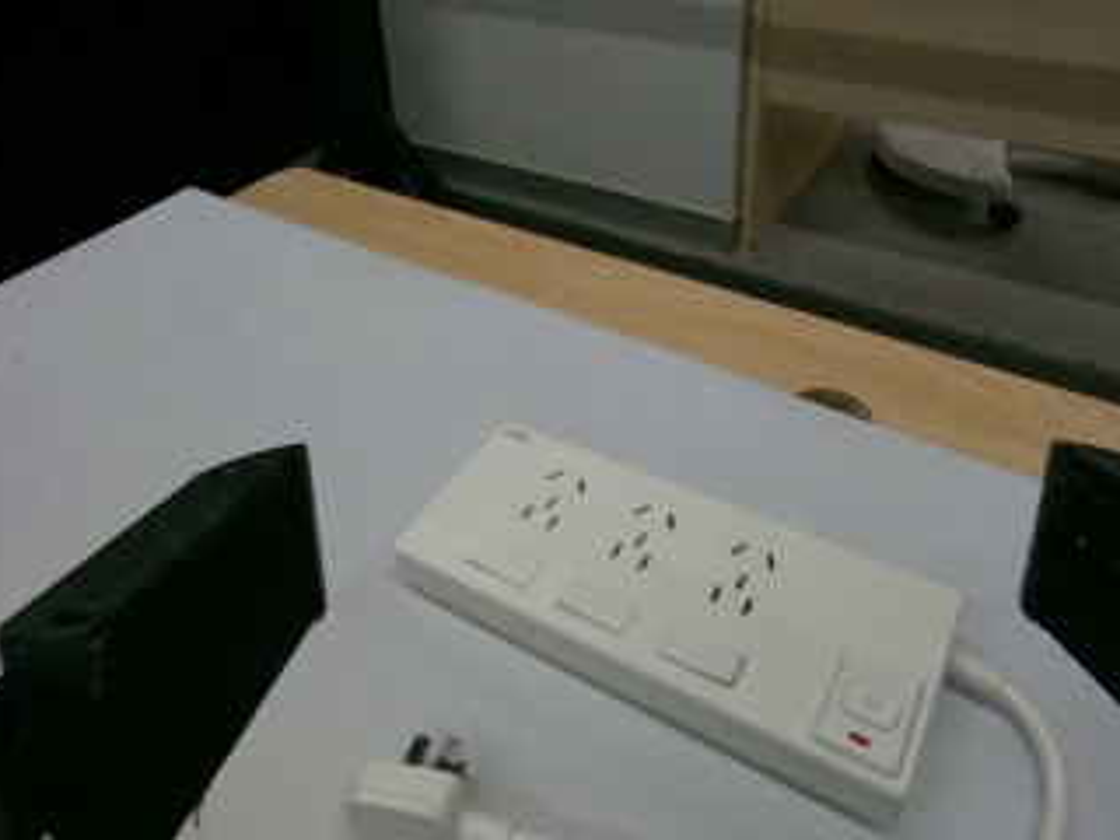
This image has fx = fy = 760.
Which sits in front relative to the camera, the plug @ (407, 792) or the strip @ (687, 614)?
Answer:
plug
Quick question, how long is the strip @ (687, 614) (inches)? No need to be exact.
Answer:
8
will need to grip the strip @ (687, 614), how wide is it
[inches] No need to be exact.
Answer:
3
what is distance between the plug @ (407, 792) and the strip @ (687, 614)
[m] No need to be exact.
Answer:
0.11
